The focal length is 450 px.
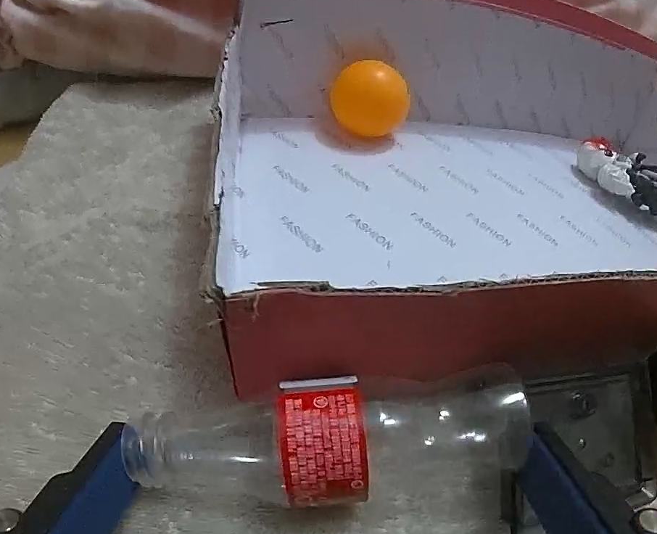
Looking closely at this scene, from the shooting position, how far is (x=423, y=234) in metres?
0.177

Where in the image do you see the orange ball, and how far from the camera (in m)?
[369,98], 0.200 m

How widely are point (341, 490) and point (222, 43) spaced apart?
22.8 centimetres

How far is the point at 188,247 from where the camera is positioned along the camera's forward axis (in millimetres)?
162

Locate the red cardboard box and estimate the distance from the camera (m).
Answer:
(500, 325), 0.113 m

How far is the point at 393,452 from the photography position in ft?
0.303

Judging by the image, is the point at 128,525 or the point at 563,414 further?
the point at 563,414

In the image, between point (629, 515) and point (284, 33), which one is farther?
point (284, 33)

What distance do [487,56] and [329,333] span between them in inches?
7.90

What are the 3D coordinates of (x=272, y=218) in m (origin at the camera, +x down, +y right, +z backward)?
(-0.019, -0.022, -0.175)

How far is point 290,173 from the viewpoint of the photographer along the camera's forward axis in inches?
7.74

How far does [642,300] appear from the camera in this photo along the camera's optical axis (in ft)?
0.385

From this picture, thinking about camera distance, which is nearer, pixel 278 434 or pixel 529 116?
pixel 278 434

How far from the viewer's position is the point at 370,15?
198 mm

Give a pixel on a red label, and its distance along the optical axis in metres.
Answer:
[325,448], 0.089 metres

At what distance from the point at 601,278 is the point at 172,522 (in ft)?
0.425

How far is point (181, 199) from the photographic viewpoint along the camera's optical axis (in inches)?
7.06

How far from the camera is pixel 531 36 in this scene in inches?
8.33

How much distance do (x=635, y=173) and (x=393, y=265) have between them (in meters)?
0.167

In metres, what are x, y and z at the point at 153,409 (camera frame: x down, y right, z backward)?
(0.041, -0.051, -0.118)
